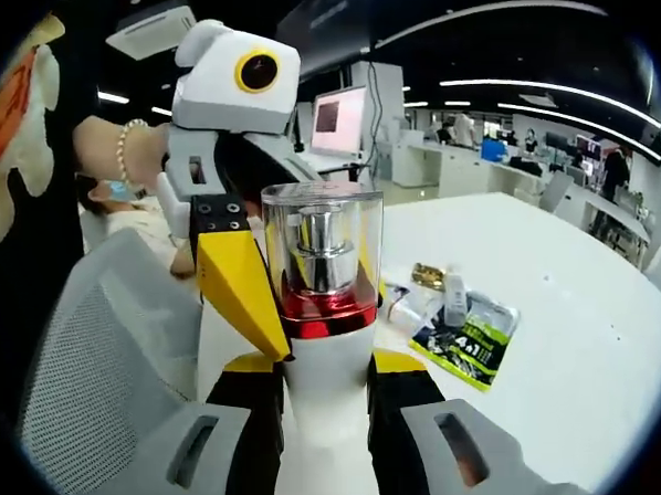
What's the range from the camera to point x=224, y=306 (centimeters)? approximately 7.3 cm
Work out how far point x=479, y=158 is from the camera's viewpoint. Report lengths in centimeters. approximately 222.6 cm
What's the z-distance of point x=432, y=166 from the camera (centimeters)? approximately 353.0 cm
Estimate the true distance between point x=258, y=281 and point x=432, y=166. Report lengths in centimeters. approximately 411.4 cm
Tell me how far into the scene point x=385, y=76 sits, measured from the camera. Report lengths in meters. approximately 3.778 m
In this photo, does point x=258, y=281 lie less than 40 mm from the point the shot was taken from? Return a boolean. false
